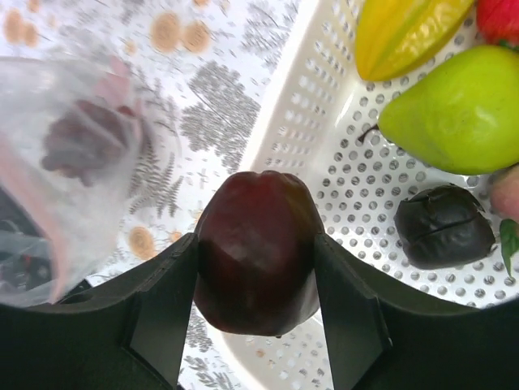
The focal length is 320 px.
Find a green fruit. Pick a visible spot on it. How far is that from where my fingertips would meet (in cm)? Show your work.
Where the fingertips would meet: pixel (256, 239), depth ≈ 14.9 cm
Green fruit: pixel (455, 121), depth ≈ 17.4 cm
Ahead = object depth − fingertip depth = 17.4 − 14.9 = 2.5 cm
Right of the fingertips ≈ 10.9 cm
Down from the fingertips ≈ -6.2 cm
Total distance = √(ahead² + right² + down²) = √(2.5² + 10.9² + (-6.2)²) = 12.8 cm
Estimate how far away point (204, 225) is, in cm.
13.7
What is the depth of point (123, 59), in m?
0.362
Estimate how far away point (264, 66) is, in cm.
28.9
